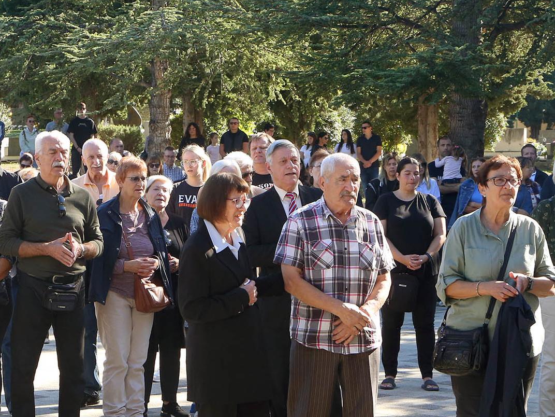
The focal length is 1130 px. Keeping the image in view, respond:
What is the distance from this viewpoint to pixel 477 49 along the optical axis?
22.9m

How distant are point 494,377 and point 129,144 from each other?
33.9 m

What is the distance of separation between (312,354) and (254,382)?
442mm

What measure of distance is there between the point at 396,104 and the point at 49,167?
1822 centimetres

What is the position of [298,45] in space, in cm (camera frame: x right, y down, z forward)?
(50, -385, 2686)

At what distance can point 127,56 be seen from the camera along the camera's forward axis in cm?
3029

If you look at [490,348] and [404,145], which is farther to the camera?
[404,145]

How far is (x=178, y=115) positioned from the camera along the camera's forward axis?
3760cm

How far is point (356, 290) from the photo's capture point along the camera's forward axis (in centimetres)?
579

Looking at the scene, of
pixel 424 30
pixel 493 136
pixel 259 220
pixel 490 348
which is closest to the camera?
pixel 490 348

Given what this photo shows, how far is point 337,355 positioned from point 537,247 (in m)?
1.17

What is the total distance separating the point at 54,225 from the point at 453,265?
282 cm

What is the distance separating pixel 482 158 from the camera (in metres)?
18.7

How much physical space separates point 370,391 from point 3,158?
3468 centimetres

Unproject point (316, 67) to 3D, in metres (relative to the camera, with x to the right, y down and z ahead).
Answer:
(0.85, -3.10, 24.91)

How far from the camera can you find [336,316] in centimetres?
567

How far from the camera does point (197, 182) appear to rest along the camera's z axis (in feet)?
28.0

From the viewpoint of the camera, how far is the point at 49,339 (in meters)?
12.2

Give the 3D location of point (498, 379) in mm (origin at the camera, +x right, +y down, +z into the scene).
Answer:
(1078, 832, 5434)

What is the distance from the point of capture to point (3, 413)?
8.73m

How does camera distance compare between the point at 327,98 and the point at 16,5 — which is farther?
the point at 16,5

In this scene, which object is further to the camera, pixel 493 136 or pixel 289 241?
pixel 493 136

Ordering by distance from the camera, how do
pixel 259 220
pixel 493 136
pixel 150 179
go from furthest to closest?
1. pixel 493 136
2. pixel 150 179
3. pixel 259 220
